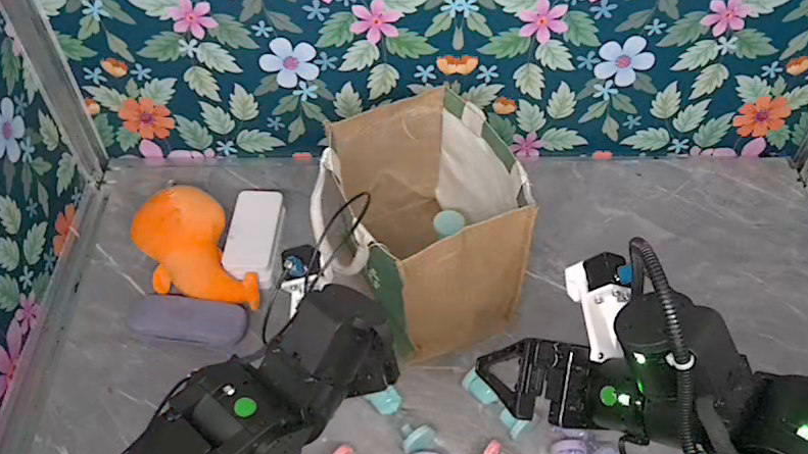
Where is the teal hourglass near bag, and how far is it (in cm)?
(418, 439), 89.4 cm
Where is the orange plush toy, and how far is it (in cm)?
(180, 229), 105.2 cm
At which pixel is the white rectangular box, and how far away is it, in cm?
(257, 219), 108.6 cm
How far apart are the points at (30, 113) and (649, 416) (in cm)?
96.4
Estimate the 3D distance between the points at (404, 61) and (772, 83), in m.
0.571
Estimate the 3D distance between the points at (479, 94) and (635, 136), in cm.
27.9
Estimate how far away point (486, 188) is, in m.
1.010
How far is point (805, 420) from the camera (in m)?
0.485
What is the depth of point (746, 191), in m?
1.196
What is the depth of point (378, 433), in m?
0.936
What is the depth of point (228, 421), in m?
0.519
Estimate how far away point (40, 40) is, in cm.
105.1
